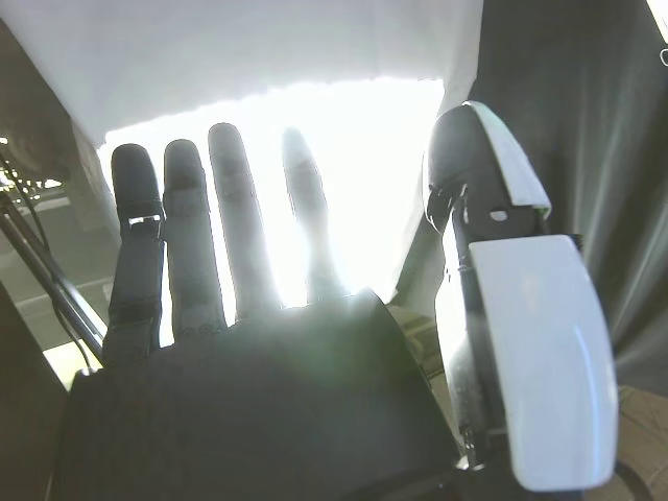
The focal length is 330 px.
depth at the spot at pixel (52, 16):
22.7 cm
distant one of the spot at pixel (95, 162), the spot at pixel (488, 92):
the spot at pixel (488, 92)
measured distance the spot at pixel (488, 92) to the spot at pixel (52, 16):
55.3 cm
